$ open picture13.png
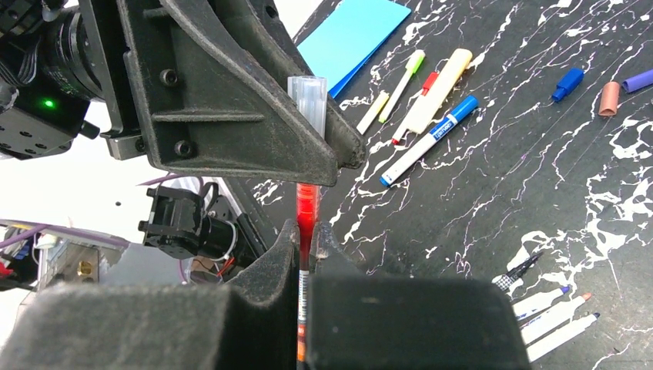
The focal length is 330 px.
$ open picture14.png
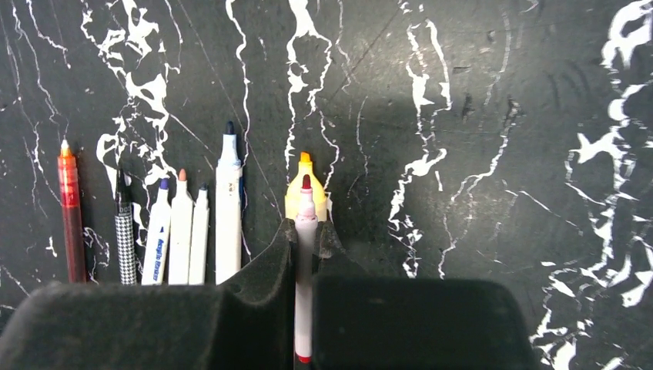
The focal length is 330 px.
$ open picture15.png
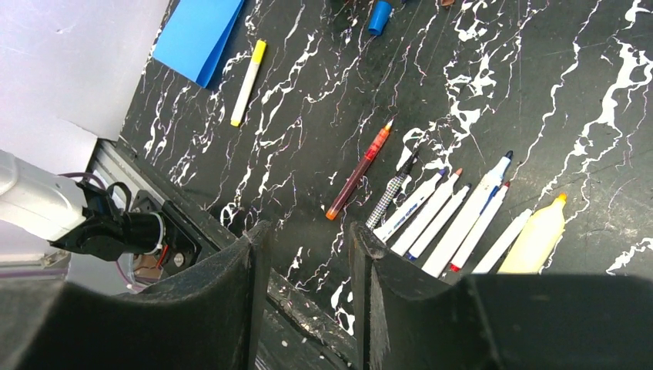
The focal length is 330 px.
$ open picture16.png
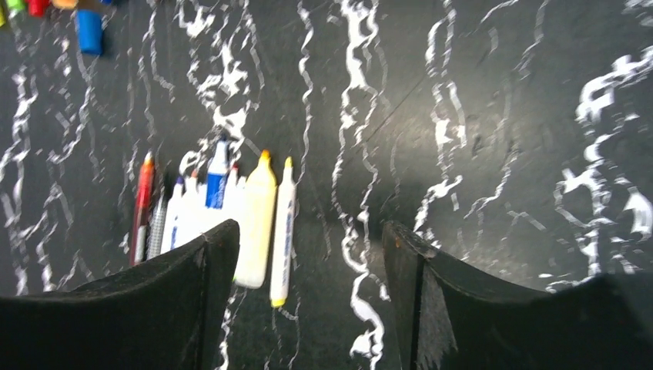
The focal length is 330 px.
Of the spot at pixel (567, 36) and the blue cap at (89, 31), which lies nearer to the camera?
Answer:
the spot at pixel (567, 36)
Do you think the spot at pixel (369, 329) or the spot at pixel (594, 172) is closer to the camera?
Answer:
the spot at pixel (594, 172)
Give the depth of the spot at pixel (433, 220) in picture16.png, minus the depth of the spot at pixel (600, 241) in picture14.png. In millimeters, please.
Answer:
60 millimeters
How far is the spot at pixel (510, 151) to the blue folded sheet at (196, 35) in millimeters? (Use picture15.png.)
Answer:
491 millimeters
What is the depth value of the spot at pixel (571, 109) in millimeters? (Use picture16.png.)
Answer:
206 millimeters
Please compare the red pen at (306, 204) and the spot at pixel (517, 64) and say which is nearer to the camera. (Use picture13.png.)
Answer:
the red pen at (306, 204)
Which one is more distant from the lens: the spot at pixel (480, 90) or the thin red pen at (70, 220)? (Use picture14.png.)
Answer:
the thin red pen at (70, 220)
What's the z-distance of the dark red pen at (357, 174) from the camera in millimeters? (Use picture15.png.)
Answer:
350 millimeters
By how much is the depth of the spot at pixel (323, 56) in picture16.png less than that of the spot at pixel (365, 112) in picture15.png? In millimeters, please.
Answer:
123 millimeters
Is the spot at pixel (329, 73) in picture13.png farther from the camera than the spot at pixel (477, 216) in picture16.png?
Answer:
yes
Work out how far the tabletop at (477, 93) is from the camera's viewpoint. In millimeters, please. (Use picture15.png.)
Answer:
304 millimeters
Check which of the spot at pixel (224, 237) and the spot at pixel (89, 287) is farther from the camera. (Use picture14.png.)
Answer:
the spot at pixel (224, 237)
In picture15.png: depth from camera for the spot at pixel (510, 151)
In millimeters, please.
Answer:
281 millimeters
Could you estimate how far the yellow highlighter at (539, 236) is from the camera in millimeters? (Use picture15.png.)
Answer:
251 millimeters
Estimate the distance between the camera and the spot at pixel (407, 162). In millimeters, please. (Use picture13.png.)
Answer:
402 millimeters
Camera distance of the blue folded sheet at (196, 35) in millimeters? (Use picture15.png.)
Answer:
532 millimeters
